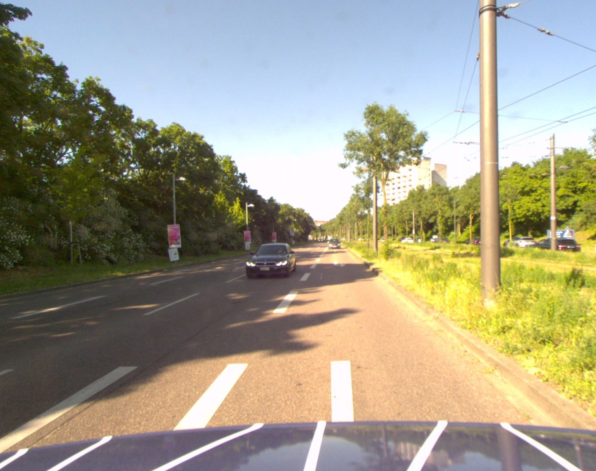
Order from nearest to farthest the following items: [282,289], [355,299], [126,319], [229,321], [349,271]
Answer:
[229,321] < [126,319] < [355,299] < [282,289] < [349,271]

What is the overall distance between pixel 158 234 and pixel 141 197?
10.3 ft

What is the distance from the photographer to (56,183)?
22.2m

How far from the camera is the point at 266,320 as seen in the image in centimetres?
765

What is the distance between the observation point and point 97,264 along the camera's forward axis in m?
20.9

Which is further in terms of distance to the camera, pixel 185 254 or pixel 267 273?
pixel 185 254

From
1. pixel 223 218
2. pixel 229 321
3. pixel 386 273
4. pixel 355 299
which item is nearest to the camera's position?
pixel 229 321

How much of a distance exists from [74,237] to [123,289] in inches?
387

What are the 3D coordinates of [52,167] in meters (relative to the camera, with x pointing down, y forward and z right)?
(-3.84, 21.40, -13.78)

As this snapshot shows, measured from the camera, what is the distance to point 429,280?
29.4 ft

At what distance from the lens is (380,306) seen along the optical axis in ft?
28.0

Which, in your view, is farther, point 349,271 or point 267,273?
point 349,271

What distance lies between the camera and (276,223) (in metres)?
74.5

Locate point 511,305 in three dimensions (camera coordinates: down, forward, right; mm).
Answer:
(1166, 5623, 3540)

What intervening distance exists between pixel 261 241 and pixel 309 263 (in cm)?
4544

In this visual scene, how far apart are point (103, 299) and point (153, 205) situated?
21771 millimetres

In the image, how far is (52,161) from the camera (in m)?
21.4

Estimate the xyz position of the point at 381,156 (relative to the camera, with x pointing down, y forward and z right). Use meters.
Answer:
(-4.10, 18.50, 4.45)

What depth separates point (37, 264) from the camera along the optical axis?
58.1 feet

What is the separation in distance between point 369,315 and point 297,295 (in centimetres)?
344

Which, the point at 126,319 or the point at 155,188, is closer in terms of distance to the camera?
the point at 126,319

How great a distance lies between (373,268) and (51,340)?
13.3m

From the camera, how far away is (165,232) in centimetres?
2998
